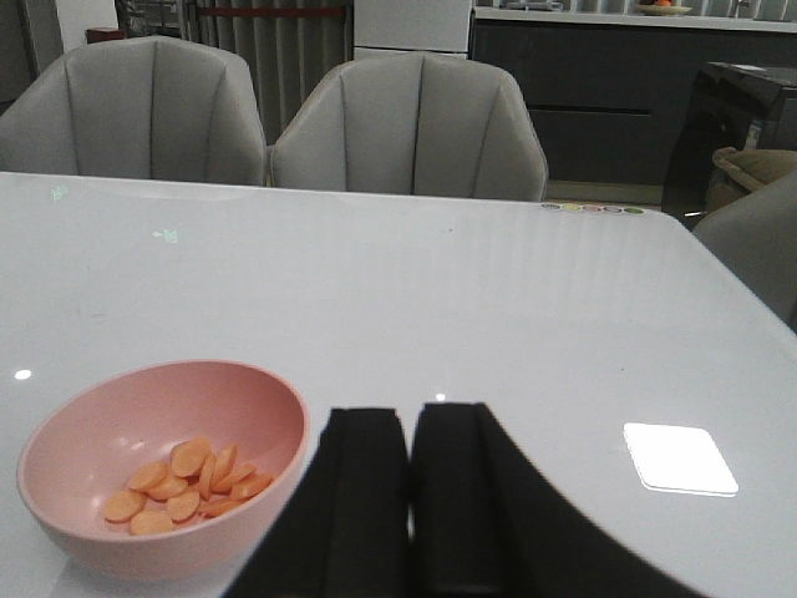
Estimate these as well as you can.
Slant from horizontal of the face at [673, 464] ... 1 deg
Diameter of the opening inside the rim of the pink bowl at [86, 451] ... 0.131 meters
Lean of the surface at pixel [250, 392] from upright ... 17 deg
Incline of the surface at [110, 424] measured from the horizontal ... 65 deg
